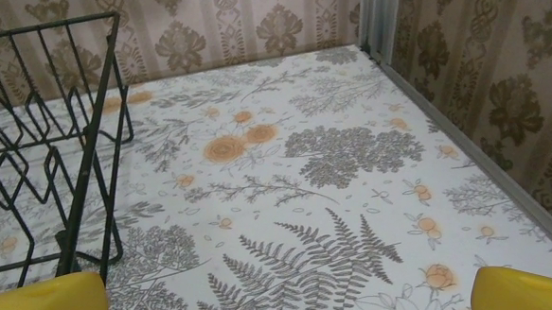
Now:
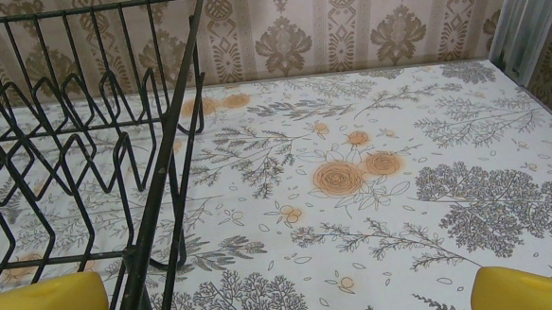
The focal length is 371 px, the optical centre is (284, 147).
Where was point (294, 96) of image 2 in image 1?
[192, 89]
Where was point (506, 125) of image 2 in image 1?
[359, 94]
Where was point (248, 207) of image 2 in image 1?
[150, 180]
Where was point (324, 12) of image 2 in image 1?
[212, 14]
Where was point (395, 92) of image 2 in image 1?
[276, 77]
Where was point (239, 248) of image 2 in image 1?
[141, 210]
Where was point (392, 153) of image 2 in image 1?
[269, 125]
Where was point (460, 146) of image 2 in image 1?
[322, 114]
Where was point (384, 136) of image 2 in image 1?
[264, 113]
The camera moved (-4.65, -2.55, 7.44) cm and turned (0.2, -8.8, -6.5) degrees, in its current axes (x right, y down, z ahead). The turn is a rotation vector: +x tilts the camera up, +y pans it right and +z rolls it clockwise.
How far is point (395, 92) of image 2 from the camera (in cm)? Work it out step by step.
In image 1: (276, 77)
Lens distortion: small
With the camera's turn undone = (276, 77) rotated by (-0.2, 8.8, 6.5) degrees = (341, 80)
Parallax in x = 341 - 395 = -54 px
Pixels from centre = 341 - 284 = 57 px
Depth = (focal length * move right - pixels from centre * move ahead) / parallax = (371 * (-4.65) - 57 * 7.44) / (-54) = (-1725.15 - 424.08) / (-54) = -2149.23 / (-54) = 39.8 cm
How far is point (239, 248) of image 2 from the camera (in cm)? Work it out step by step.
In image 1: (141, 210)
Lens distortion: small
With the camera's turn undone = (141, 210) rotated by (-0.2, 8.8, 6.5) degrees = (197, 196)
Parallax in y = 196 - 248 = -52 px
Pixels from centre = 196 - 147 = 49 px
Depth = (focal length * move down - pixels from centre * move ahead) / parallax = (371 * (-2.55) - 49 * 7.44) / (-52) = (-946.05 - 364.56) / (-52) = -1310.61 / (-52) = 25.2 cm
